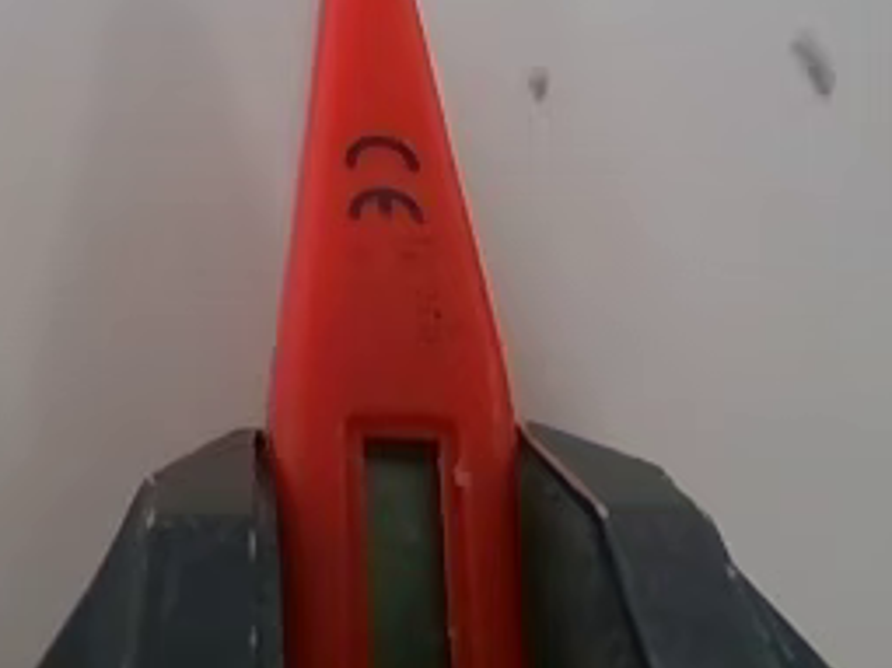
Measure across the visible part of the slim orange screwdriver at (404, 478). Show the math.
True size: about 1.5 cm
Opposite edges: (279, 482), (517, 476)
Apparent size = sqrt((517 - 279)^2 + (482 - 476)^2) = 238 px
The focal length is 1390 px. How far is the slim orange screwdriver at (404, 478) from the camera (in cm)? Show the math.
Distance = focal length * true size / apparent size = 1390 * 1.5 / 238 = 8.8 cm
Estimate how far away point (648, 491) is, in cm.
8.1
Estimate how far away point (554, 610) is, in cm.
8.0
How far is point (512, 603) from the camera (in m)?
0.084
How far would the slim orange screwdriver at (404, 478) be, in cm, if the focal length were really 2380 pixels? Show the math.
Distance = focal length * true size / apparent size = 2380 * 1.5 / 238 = 15.0 cm
